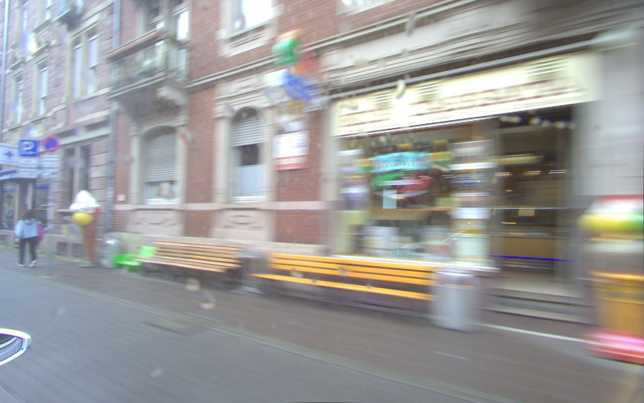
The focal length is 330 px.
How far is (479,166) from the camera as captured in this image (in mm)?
4693

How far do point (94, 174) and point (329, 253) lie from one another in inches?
337

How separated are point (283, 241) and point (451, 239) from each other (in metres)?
3.05

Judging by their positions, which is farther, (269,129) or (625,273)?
(269,129)

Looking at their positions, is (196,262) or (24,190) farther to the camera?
(24,190)

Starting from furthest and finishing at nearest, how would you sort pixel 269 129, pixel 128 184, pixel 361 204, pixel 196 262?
pixel 128 184, pixel 196 262, pixel 269 129, pixel 361 204

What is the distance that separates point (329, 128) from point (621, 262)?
4.40 m

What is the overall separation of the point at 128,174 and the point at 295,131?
597cm

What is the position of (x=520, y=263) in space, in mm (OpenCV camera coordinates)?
(4139, 1113, 6900)

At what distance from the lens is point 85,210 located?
8886 mm

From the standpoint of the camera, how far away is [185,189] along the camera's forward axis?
8.09 meters

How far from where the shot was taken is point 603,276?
12.8 ft

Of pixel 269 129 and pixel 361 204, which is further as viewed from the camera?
pixel 269 129

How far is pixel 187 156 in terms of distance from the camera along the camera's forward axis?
8.07m

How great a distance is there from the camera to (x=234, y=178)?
7.57 m

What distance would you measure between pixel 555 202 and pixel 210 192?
24.4ft

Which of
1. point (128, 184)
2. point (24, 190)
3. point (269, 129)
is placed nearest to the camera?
point (269, 129)

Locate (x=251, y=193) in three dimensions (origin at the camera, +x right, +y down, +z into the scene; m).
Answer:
(-1.59, -0.31, 7.34)

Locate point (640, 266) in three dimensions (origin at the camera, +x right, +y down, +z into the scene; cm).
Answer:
(351, 62, 364)

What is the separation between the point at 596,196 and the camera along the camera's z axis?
3973 millimetres

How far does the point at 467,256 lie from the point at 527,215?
5.17m

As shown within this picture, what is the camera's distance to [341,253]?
5960 millimetres

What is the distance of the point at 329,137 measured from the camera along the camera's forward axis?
19.6ft
